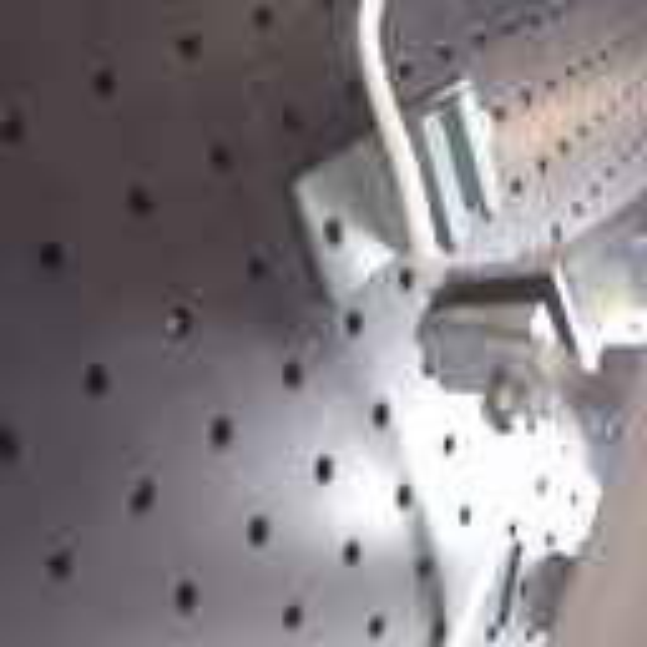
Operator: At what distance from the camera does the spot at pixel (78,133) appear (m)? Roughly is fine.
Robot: About 0.11 m.
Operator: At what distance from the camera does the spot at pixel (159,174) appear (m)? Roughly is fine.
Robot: About 0.12 m.
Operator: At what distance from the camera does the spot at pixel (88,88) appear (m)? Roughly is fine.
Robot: About 0.11 m.
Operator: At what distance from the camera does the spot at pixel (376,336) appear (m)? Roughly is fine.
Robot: About 0.16 m.
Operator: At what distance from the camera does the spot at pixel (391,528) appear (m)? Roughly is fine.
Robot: About 0.17 m.
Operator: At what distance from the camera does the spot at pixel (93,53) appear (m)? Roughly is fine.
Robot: About 0.11 m.
